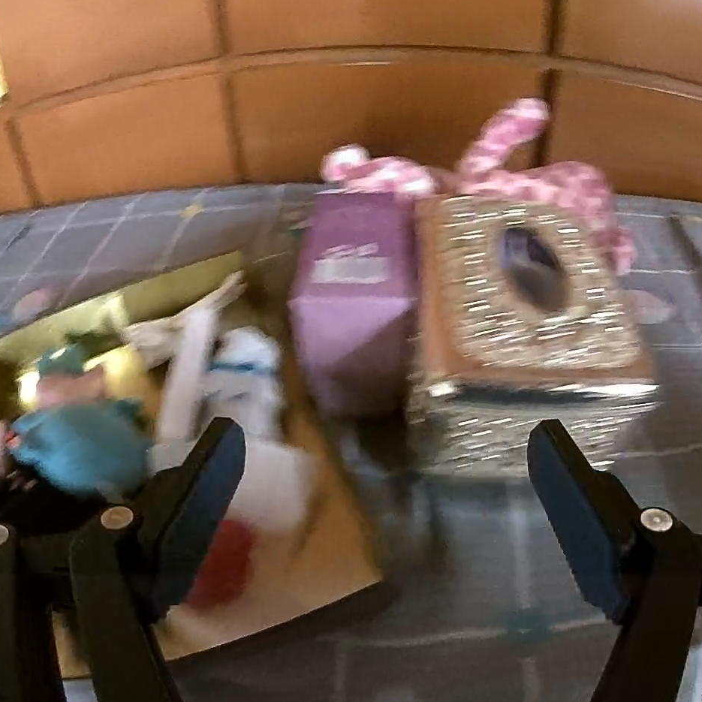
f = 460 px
If the robot picked up the glittery tissue box at (523, 316), would it need to carry it left or right to reach the teal plush?
Answer: Left.
The glittery tissue box at (523, 316) stays where it is. Does the teal plush need to move up or down in the image to get there?
Answer: Up.
If the robot picked up the teal plush, which way would it have to carry it in the image to reach the purple carton at (351, 292), down or up?
Answer: Up.
Does the purple carton at (351, 292) come in wider than 5 cm?
Answer: Yes.
The purple carton at (351, 292) is where the glittery tissue box at (523, 316) has to end up. Which way does it move, left or right?
Answer: Left.
Someone wants to drag the open cardboard box at (267, 534) to the glittery tissue box at (523, 316). Do they drag it right or left in the picture?
Answer: Right.
